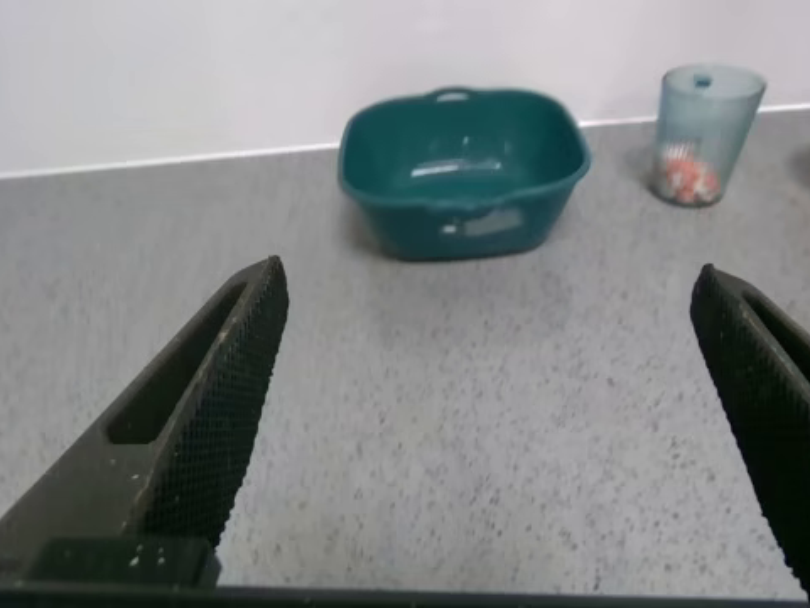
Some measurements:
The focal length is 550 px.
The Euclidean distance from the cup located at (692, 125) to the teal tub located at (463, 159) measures 23 cm.
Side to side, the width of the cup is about 7 cm.
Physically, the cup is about 13 cm in length.
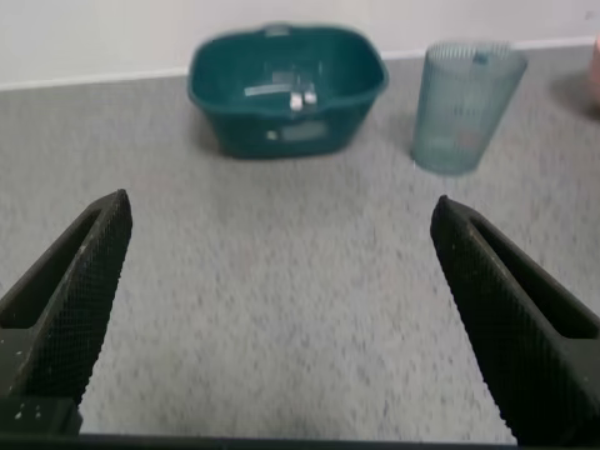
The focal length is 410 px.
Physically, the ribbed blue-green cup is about 13 cm in length.
